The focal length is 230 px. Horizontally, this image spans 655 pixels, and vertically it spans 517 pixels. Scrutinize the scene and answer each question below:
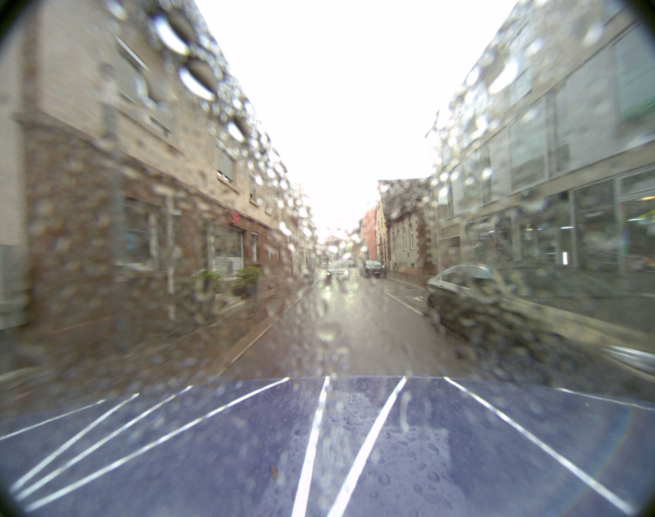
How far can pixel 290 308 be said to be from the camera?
7954mm

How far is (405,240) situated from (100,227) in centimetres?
2230

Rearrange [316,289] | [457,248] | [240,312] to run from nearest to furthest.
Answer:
[240,312] < [316,289] < [457,248]

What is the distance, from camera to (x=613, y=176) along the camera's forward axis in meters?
5.34

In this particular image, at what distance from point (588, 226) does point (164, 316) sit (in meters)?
10.6

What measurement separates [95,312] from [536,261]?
1230 cm

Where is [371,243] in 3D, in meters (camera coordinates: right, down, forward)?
(7.87, -3.25, 42.26)

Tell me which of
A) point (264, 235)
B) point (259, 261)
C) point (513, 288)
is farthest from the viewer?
point (264, 235)

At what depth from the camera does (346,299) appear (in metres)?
9.95

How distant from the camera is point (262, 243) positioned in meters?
12.0

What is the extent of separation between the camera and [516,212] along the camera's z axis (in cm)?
844

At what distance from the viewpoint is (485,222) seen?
1075cm

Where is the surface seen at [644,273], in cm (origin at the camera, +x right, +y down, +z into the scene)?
(681, 27, 496)

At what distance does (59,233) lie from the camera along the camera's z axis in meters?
3.23

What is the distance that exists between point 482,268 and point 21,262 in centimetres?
1342

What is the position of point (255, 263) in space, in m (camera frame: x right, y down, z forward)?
(-3.58, 0.10, 11.26)

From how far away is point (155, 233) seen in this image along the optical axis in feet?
16.5

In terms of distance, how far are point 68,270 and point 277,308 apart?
5310mm

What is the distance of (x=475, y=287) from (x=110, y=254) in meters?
5.93

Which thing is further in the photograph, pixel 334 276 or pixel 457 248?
pixel 457 248

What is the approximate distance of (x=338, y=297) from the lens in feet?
34.0

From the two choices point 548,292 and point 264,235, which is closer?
point 548,292

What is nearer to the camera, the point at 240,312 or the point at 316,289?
the point at 240,312
